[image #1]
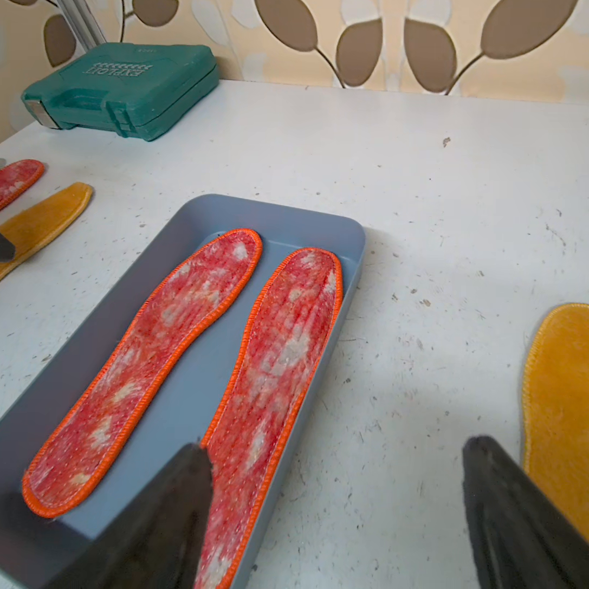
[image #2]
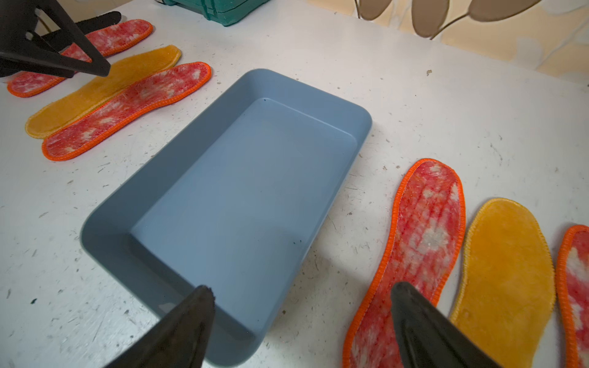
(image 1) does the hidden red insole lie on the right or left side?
left
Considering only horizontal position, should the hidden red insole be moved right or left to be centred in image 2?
left
